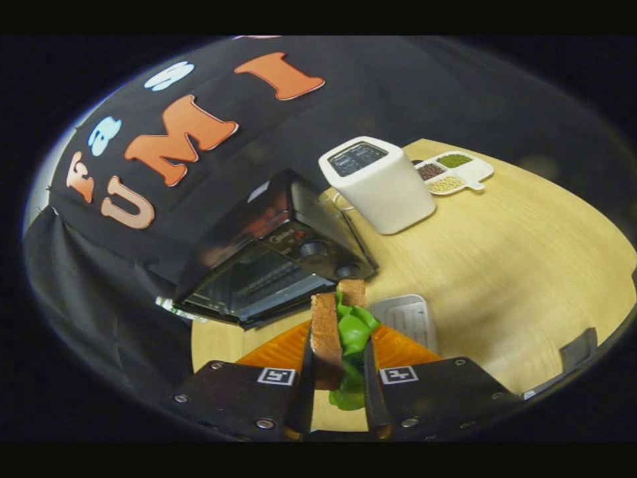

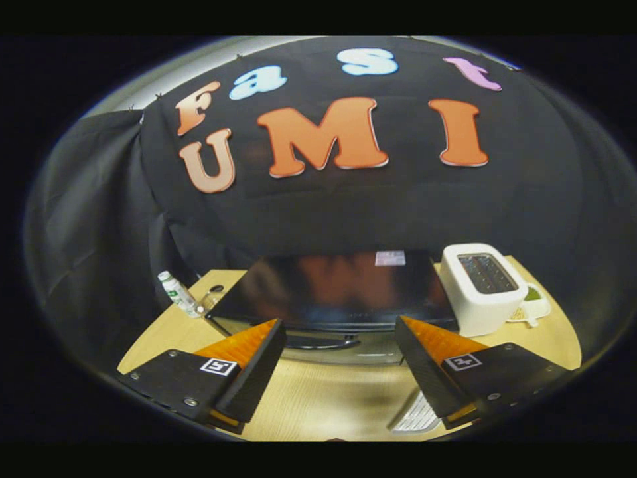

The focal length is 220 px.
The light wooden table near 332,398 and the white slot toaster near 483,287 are 0.36 meters apart.
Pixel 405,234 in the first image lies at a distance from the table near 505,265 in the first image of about 0.18 meters.
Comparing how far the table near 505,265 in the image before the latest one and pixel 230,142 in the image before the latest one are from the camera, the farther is pixel 230,142 in the image before the latest one.
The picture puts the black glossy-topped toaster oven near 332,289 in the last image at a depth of 0.34 meters.
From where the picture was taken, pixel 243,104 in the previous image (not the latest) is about 0.52 meters away.
